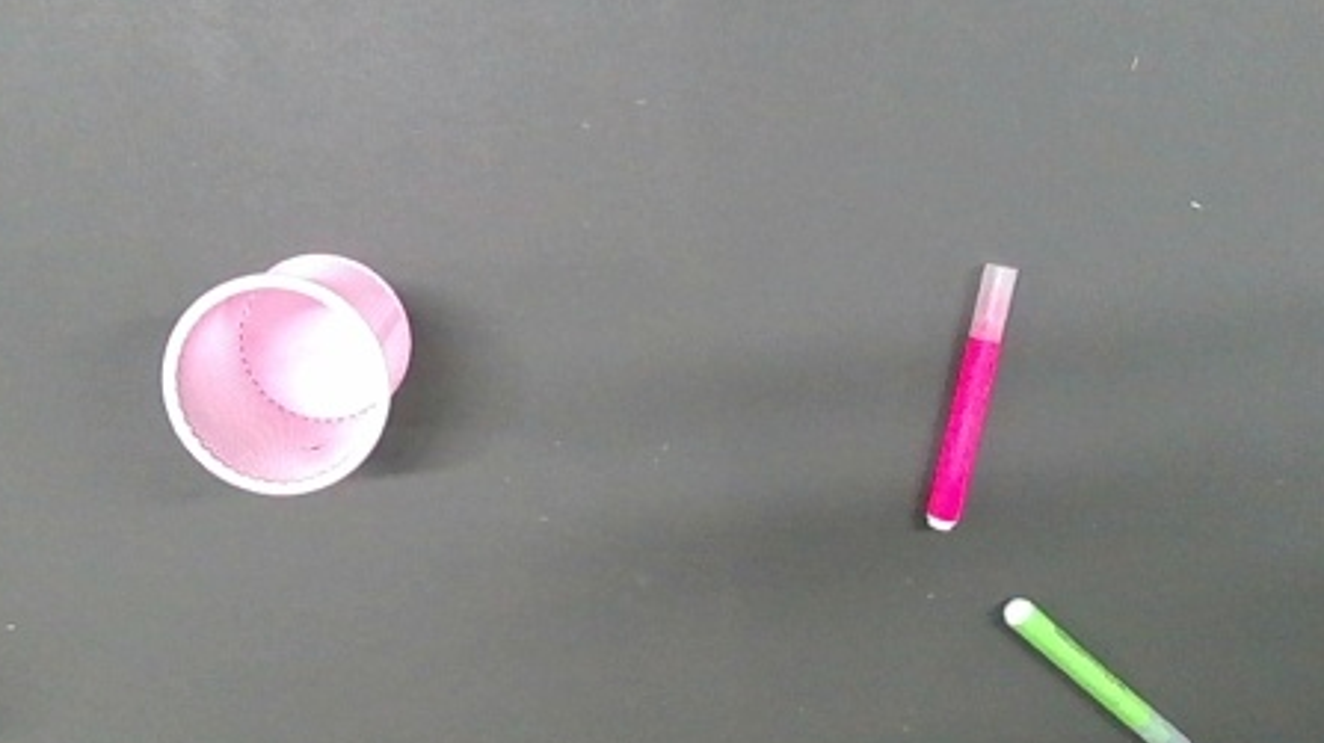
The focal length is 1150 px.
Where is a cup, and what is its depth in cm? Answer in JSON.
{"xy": [285, 365], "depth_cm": 54.5}
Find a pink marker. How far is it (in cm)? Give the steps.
Location: (970, 409)
Opposite edges: (940, 529), (1003, 268)
Size in pixels = √((1003 - 940)² + (529 - 268)²) = 268 px
True size ≈ 13.1 cm
Distance = focal length × true size / size in pixels = 1150 × 13.1 / 268 = 56.2 cm
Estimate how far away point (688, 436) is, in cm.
56.4
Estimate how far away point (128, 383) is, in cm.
55.2
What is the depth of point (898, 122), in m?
0.527
